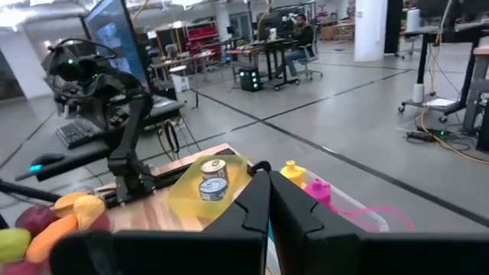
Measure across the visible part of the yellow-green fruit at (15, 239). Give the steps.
Actual size: about 6.8 cm
Opposite edges: (15, 228), (15, 260)
Size in pixels = 260 - 228 = 32 px
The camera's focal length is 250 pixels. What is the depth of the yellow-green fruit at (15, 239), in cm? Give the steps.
Distance = focal length * actual size / size in pixels = 250 * 6.8 / 32 = 53.1 cm
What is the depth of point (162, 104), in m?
1.411
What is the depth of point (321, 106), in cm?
396.2
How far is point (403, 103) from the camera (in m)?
3.246
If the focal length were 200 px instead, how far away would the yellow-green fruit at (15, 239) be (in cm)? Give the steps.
Distance = focal length * actual size / size in pixels = 200 * 6.8 / 32 = 42.5 cm
